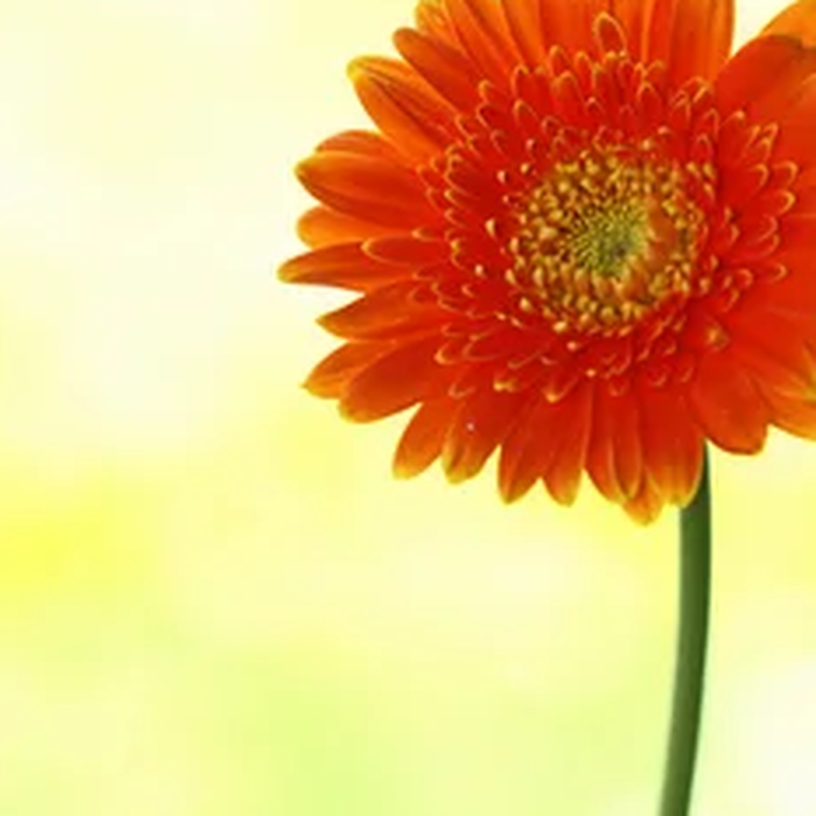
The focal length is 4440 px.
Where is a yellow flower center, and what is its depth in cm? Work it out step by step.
Pixel: (604, 243)
Edges: (520, 302), (684, 183)
Size in the image = √((684 - 520)² + (302 - 183)²) = 203 px
Actual size ≈ 2.8 cm
Depth = focal length × actual size / size in the image = 4440 × 2.8 / 203 = 61.2 cm
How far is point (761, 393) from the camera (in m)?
0.606
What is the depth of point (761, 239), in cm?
60.9
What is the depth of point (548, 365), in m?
0.614
